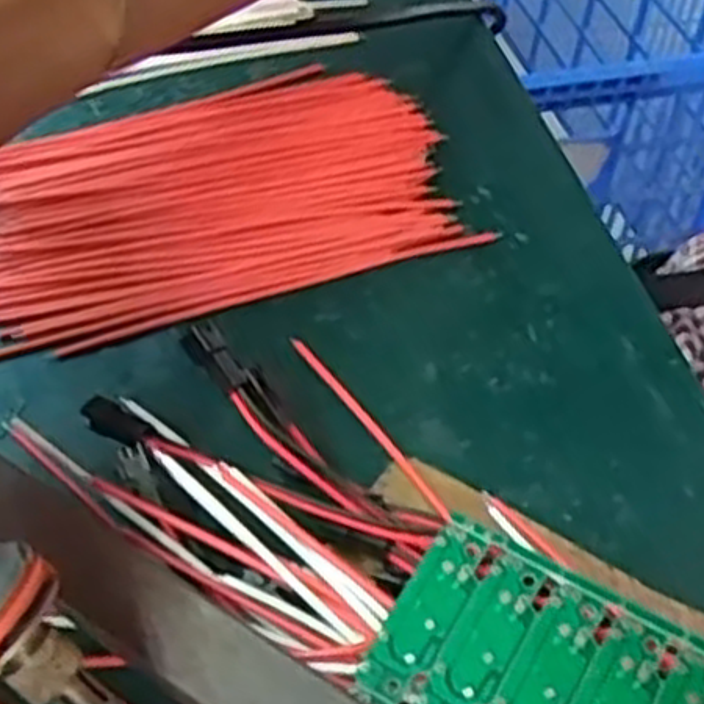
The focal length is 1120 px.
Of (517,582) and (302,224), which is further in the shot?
(302,224)

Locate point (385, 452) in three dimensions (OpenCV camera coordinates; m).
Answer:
(0.009, 0.027, 0.304)

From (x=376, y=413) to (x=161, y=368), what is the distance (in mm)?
64

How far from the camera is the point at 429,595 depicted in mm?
252

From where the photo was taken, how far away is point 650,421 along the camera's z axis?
314 millimetres

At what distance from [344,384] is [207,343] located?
58 mm

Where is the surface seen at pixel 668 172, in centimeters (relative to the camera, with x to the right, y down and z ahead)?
(29.4, -16.7, 105.4)

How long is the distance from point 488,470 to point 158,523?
3.52 inches

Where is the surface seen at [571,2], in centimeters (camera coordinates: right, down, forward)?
(26.8, -42.8, 137.2)

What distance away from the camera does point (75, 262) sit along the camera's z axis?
1.133 feet

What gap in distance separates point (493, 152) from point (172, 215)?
11.6 cm

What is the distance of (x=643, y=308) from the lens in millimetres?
341

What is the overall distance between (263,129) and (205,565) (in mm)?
172

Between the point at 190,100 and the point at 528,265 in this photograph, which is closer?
the point at 528,265

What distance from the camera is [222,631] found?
0.776ft

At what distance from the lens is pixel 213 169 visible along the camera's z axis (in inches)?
14.37

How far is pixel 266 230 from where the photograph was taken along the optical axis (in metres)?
0.358

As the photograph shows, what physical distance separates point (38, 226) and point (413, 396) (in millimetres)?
131

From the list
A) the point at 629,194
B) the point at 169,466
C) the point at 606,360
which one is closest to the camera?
the point at 169,466

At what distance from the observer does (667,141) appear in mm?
1025

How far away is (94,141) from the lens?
37.2 centimetres

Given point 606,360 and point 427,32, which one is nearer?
point 606,360

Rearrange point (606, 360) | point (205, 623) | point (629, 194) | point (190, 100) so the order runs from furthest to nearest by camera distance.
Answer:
point (629, 194)
point (190, 100)
point (606, 360)
point (205, 623)
